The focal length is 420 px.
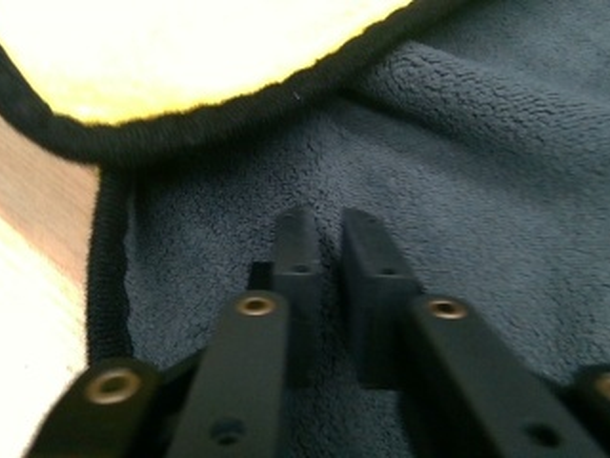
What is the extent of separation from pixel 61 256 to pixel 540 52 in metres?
0.172

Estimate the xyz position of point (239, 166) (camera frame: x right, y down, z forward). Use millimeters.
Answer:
(-17, -16, 108)

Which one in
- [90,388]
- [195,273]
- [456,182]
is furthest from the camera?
[456,182]

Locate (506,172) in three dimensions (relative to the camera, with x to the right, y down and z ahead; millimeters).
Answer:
(57, -16, 118)

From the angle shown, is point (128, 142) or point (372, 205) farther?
point (372, 205)

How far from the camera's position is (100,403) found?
0.167ft

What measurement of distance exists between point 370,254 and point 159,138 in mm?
52

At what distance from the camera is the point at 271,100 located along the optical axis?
99mm

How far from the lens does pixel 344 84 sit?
4.69 inches

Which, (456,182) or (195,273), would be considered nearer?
(195,273)

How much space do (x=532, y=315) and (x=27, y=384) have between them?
124mm

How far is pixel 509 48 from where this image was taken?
15.0 cm

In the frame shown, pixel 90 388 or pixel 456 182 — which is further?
pixel 456 182

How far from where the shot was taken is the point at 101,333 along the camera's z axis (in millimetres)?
87

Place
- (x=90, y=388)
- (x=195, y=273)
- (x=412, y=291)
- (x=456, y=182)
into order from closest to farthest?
1. (x=90, y=388)
2. (x=412, y=291)
3. (x=195, y=273)
4. (x=456, y=182)

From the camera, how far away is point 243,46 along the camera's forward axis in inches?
5.16

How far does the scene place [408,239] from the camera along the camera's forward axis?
10.5 cm

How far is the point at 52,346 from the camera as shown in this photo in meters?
0.103

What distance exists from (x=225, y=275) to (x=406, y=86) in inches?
2.83

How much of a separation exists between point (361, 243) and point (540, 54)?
0.385 ft

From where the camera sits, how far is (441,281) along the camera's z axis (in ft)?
0.335

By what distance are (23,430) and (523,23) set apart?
0.202 metres

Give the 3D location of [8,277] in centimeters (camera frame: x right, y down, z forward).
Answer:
(-8.0, 1.3, 10.8)
